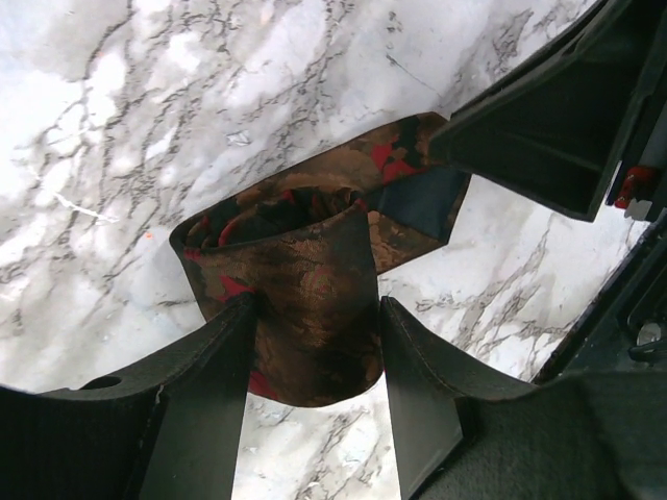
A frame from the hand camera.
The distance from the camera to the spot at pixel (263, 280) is 5.5 in.
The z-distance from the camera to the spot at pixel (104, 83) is 7.1 in.
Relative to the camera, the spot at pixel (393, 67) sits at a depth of 9.1 in.
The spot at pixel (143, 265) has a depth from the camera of 7.8 in.
